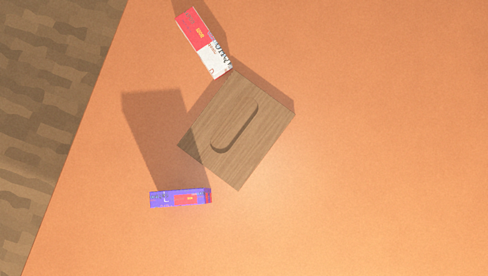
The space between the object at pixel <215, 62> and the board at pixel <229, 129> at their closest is 0.2 inches.
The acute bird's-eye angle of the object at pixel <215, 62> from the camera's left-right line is 56 degrees.
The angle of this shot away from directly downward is 6 degrees.
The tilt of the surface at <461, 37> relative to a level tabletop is 0 degrees.
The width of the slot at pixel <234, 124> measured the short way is 1.0 inches.
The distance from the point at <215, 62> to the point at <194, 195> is 6.6 inches.
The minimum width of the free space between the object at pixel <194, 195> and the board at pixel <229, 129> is 0.6 inches.
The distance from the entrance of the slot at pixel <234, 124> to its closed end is 0.2 inches.
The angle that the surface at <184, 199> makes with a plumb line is 90 degrees.
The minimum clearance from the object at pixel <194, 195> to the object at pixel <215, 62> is 5.2 inches.
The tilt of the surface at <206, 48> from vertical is 90 degrees.
